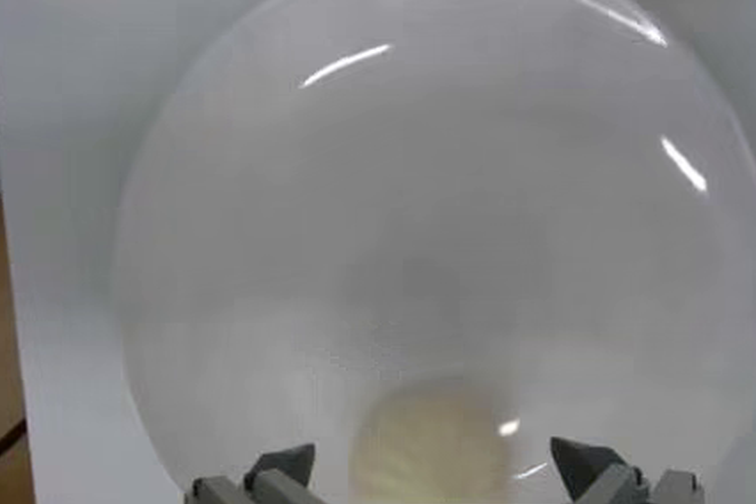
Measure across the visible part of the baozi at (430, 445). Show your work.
Real size: about 8.0 cm
Edges: (354, 445), (508, 445)
Size in the image = 508 - 354 = 154 px
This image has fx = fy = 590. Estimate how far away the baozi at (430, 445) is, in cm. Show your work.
Depth = focal length * real size / size in the image = 590 * 8.0 / 154 = 30.6 cm
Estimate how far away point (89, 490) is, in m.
0.30
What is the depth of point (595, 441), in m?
0.31
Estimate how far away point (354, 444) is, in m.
0.30
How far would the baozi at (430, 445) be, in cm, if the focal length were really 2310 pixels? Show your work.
Depth = focal length * real size / size in the image = 2310 * 8.0 / 154 = 120.0 cm
